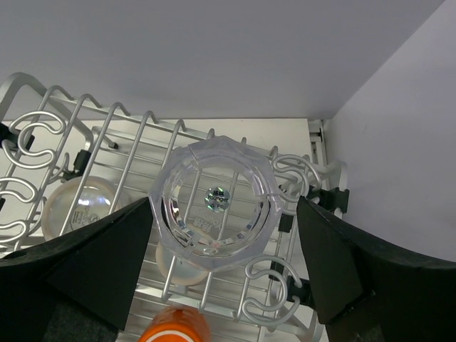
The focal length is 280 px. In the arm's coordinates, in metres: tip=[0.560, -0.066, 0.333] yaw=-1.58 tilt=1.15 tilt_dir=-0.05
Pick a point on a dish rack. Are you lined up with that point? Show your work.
Dish rack: at (263, 308)
Spot straight below the gripper: (223, 204)
Offset right in the image ≈ 0.033 m
Offset up in the image ≈ -0.065 m
Image right, in the arm's axes = (cos(yaw), sin(yaw)) = (cos(-1.58), sin(-1.58)) = (-0.009, -1.000)
Image up, in the arm's axes = (-sin(yaw), cos(yaw)) = (1.000, -0.009)
Move = offset right * image right + offset up * image up = 0.033 * (-0.009, -1.000) + (-0.065) * (1.000, -0.009) = (-0.065, -0.032) m
New position = tip + move = (0.560, -0.066) + (-0.065, -0.032) = (0.495, -0.098) m
Length of the move = sqrt((-0.065)^2 + (-0.032)^2) = 0.072 m
Lined up (within 0.02 m)? 0.072 >= 0.02, so no
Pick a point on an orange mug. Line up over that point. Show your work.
Orange mug: at (181, 323)
Spot straight below the gripper: (223, 204)
Offset right in the image ≈ -0.040 m
Offset up in the image ≈ -0.102 m
Image right, in the arm's axes = (cos(yaw), sin(yaw)) = (cos(-1.58), sin(-1.58)) = (-0.009, -1.000)
Image up, in the arm's axes = (-sin(yaw), cos(yaw)) = (1.000, -0.009)
Move = offset right * image right + offset up * image up = -0.040 * (-0.009, -1.000) + (-0.102) * (1.000, -0.009) = (-0.102, 0.041) m
New position = tip + move = (0.560, -0.066) + (-0.102, 0.041) = (0.458, -0.025) m
Length of the move = sqrt((-0.102)^2 + 0.041^2) = 0.110 m
Lined up already (within 0.02 m)? 0.110 >= 0.02, so no
